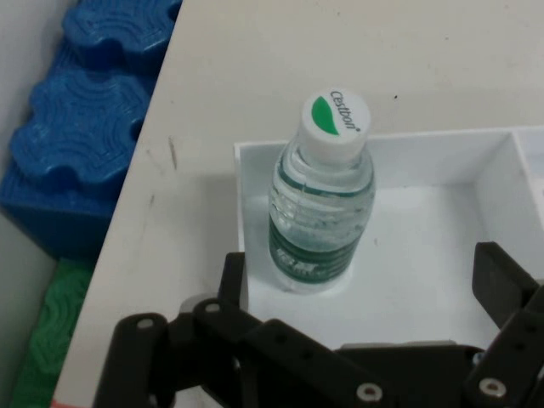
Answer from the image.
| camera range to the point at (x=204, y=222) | 40.6 centimeters |
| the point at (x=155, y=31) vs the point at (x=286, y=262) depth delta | 20.7 centimeters |
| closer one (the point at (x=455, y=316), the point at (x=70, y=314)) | the point at (x=455, y=316) |
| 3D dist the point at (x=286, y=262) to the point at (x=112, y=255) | 14.5 centimeters |
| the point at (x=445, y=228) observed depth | 40.5 centimeters |
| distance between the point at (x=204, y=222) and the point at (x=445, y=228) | 19.0 centimeters |
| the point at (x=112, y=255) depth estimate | 39.2 centimeters |
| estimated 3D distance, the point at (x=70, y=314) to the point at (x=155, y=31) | 32.7 centimeters |
